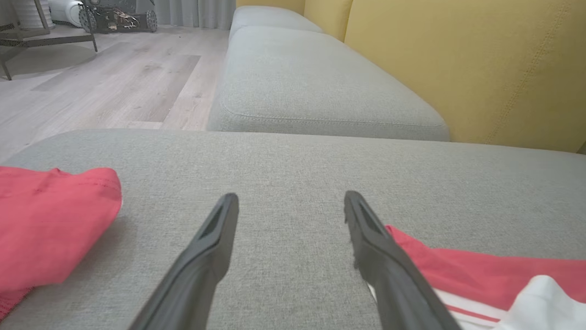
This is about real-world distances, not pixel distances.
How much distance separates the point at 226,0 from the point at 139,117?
2.679 metres

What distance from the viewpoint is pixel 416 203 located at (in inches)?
10.99

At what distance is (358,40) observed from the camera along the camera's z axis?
1.292 m

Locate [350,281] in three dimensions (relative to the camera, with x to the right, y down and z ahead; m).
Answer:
(0.044, 0.087, 0.197)

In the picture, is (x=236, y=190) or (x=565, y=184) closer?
(x=236, y=190)

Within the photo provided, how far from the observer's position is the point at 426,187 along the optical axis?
1.006 feet

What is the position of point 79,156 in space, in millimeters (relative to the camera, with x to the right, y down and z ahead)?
(-252, -10, 309)

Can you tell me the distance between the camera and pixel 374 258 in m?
0.079

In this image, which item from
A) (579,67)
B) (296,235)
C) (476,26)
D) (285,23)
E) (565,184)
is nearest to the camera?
(296,235)

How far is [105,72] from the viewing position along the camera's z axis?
163.0 centimetres

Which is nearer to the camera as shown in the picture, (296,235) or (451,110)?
(296,235)

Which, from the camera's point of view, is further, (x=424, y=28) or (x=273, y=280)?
(x=424, y=28)

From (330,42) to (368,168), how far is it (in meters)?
1.025

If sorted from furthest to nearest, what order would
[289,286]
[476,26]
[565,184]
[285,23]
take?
[285,23]
[476,26]
[565,184]
[289,286]

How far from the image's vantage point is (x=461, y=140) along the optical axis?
664 mm

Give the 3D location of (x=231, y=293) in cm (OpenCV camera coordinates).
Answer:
(-4.3, 8.9, 18.0)

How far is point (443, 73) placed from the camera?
28.45 inches

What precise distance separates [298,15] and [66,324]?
2.365 m

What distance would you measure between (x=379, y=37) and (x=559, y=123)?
2.328ft

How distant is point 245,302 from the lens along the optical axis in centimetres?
17.7

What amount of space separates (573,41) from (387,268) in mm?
694

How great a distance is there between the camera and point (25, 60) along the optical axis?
167.5 centimetres

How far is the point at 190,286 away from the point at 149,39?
3.016 m
